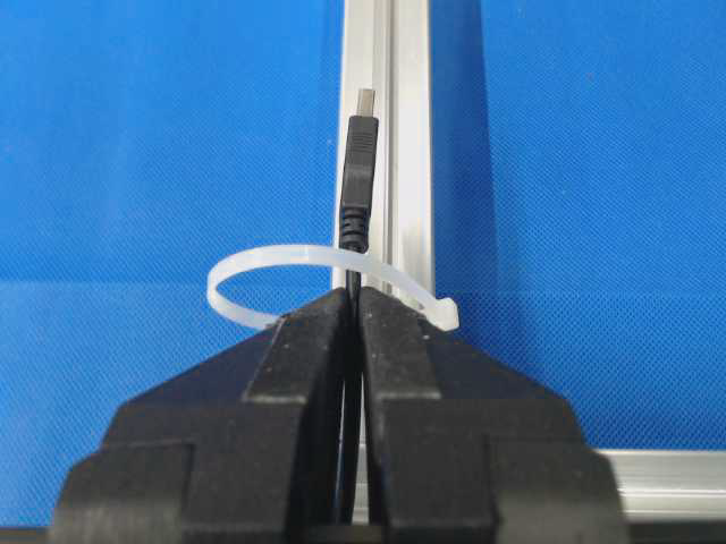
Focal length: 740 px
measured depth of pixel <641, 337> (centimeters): 23
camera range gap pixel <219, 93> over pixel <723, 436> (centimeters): 6
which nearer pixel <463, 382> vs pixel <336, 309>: pixel <463, 382>
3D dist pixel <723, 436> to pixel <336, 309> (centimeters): 14
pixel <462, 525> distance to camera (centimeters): 6
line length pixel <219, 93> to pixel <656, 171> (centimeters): 16
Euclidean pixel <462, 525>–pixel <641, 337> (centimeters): 19
